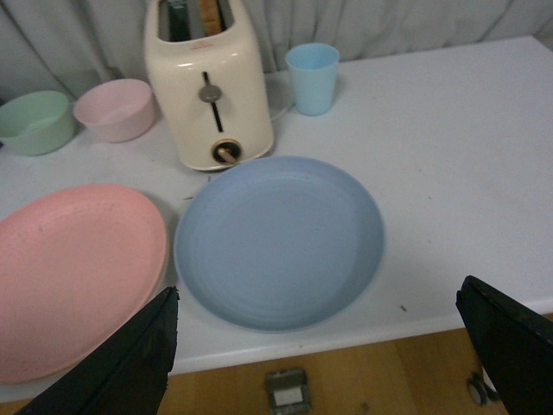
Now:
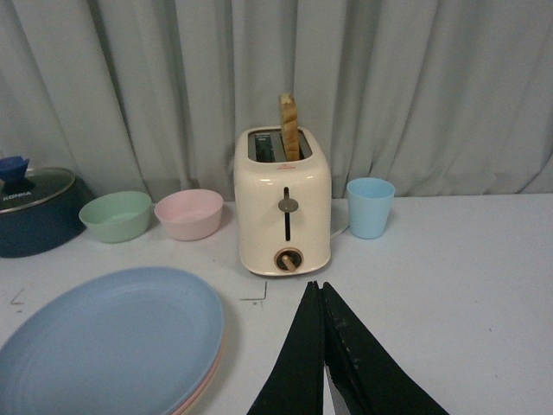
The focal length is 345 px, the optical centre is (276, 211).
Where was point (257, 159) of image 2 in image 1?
[171, 37]
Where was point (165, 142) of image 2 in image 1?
[62, 23]
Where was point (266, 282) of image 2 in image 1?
[209, 176]
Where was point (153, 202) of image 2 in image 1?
[72, 101]
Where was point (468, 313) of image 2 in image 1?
[411, 184]
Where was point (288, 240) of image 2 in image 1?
[221, 132]
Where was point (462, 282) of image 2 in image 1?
[408, 151]
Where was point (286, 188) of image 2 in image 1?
[205, 72]
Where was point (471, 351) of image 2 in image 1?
[409, 221]
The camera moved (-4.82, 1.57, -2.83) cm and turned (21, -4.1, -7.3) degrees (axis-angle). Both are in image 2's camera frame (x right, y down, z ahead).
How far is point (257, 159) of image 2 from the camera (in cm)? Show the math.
In image 1: (171, 37)
Lens distortion: small
Without the rotation = (171, 37) rotated by (-21, 4.1, 7.3) degrees = (220, 169)
Disparity in x = 220 − 257 = -37 px
Pixels from centre = 220 − 276 = -56 px
Depth = (focal length × move right − pixels from centre × move ahead) ÷ disparity = (345 × (-4.82) − (-56) × (-2.83)) ÷ (-37) = (-1662.9 − 158.48) ÷ (-37) = -1821.38 ÷ (-37) = 49.2 cm
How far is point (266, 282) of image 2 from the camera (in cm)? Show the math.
In image 1: (209, 176)
Lens distortion: small
Without the rotation = (209, 176) rotated by (-21, 4.1, 7.3) degrees = (230, 297)
Disparity in x = 230 − 266 = -36 px
Pixels from centre = 230 − 276 = -46 px
Depth = (focal length × move right − pixels from centre × move ahead) ÷ disparity = (345 × (-4.82) − (-46) × (-2.83)) ÷ (-36) = (-1662.9 − 130.18) ÷ (-36) = -1793.08 ÷ (-36) = 49.8 cm
